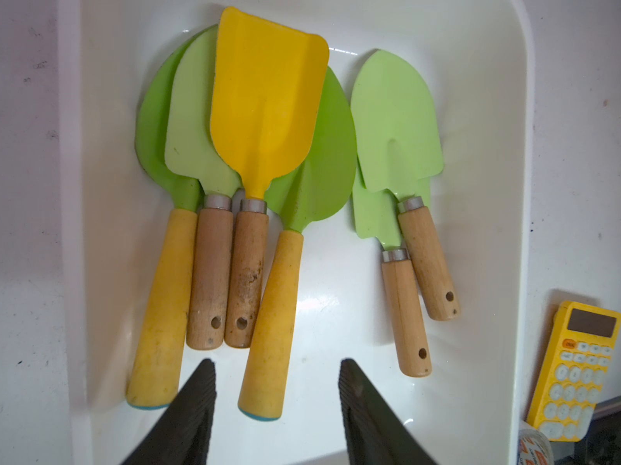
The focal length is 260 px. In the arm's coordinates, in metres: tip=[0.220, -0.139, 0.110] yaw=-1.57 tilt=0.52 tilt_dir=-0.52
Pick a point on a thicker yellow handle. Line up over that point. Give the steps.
Thicker yellow handle: at (266, 373)
Spot straight below the gripper: (246, 314)
Offset right in the picture: about 0.007 m
Offset up in the picture: about -0.025 m
Picture right, in the arm's axes = (cos(yaw), sin(yaw)) = (cos(-1.57), sin(-1.57)) = (0.001, -1.000)
Picture up, in the arm's axes = (-sin(yaw), cos(yaw)) = (1.000, 0.001)
Move = offset right * picture right + offset up * picture up = 0.007 * (0.001, -1.000) + (-0.025) * (1.000, 0.001) = (-0.025, -0.007) m
New position = tip + move = (0.220, -0.139) + (-0.025, -0.007) = (0.195, -0.146) m
Distance to move = sqrt((-0.025)^2 + (-0.007)^2) = 0.026 m
Lined up already (within 0.02 m)? 0.026 >= 0.02, so no
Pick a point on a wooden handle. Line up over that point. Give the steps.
Wooden handle: at (400, 288)
Spot straight below the gripper: (246, 314)
Offset right in the picture: about 0.116 m
Offset up in the picture: about 0.007 m
Picture right, in the arm's axes = (cos(yaw), sin(yaw)) = (cos(-1.57), sin(-1.57)) = (0.001, -1.000)
Picture up, in the arm's axes = (-sin(yaw), cos(yaw)) = (1.000, 0.001)
Move = offset right * picture right + offset up * picture up = 0.116 * (0.001, -1.000) + 0.007 * (1.000, 0.001) = (0.007, -0.116) m
New position = tip + move = (0.220, -0.139) + (0.007, -0.116) = (0.227, -0.255) m
Distance to move = sqrt(0.007^2 + (-0.116)^2) = 0.116 m
Lined up already (within 0.02 m)? 0.116 >= 0.02, so no
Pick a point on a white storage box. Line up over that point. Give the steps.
White storage box: at (465, 42)
Spot straight below the gripper: (246, 314)
Offset right in the picture: about 0.149 m
Offset up in the picture: about 0.169 m
Picture right, in the arm's axes = (cos(yaw), sin(yaw)) = (cos(-1.57), sin(-1.57)) = (0.001, -1.000)
Picture up, in the arm's axes = (-sin(yaw), cos(yaw)) = (1.000, 0.001)
Move = offset right * picture right + offset up * picture up = 0.149 * (0.001, -1.000) + 0.169 * (1.000, 0.001) = (0.169, -0.149) m
New position = tip + move = (0.220, -0.139) + (0.169, -0.149) = (0.389, -0.288) m
Distance to move = sqrt(0.169^2 + (-0.149)^2) = 0.225 m
Lined up already (within 0.02 m)? 0.225 >= 0.02, so no
